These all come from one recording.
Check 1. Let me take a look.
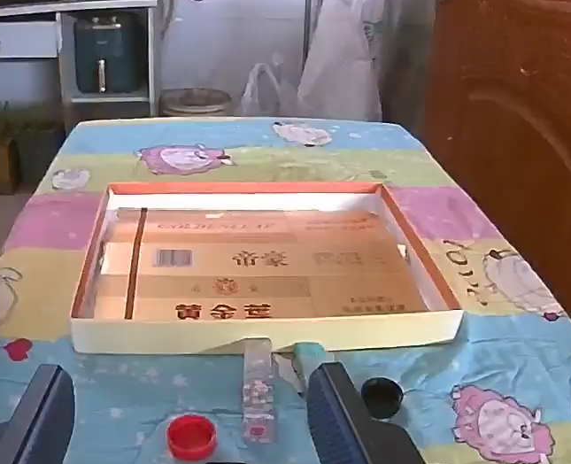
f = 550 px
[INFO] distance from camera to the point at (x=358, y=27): 1.61 metres.
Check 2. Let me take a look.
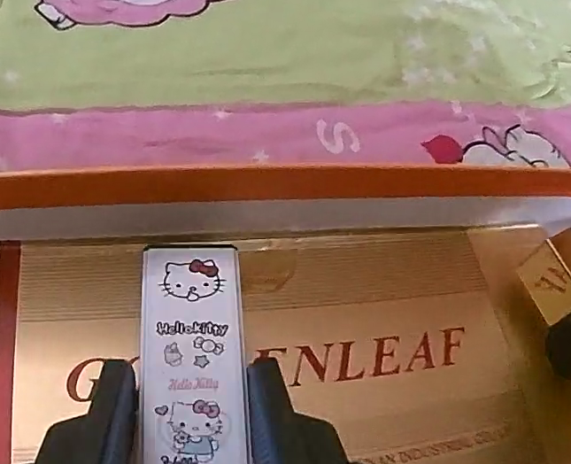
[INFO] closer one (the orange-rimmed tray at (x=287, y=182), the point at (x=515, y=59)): The orange-rimmed tray at (x=287, y=182).
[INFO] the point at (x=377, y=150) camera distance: 0.20 metres.
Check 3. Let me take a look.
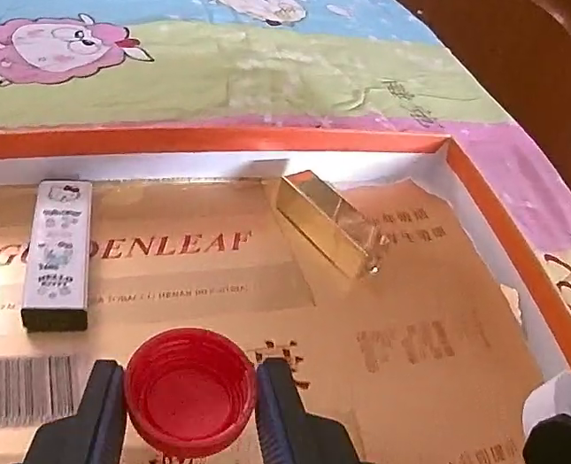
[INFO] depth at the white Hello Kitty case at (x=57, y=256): 0.20 metres.
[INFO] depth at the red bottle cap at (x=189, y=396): 0.12 metres.
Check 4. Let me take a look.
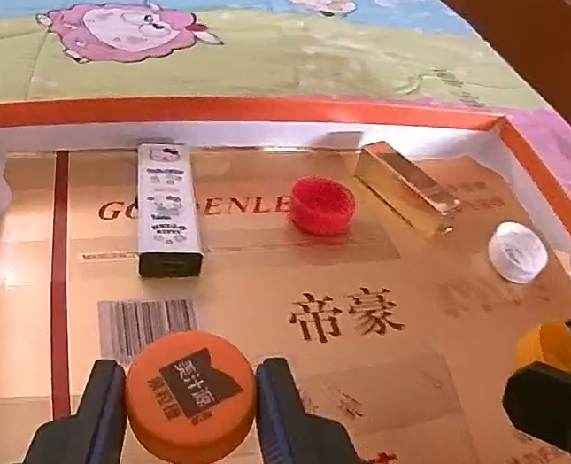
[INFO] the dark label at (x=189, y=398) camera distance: 0.11 metres.
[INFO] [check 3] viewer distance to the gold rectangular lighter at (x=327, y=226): 0.25 metres.
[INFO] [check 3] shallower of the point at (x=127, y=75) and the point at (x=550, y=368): The point at (x=550, y=368).
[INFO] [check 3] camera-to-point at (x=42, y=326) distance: 0.18 metres.
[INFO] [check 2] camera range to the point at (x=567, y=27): 0.30 metres.
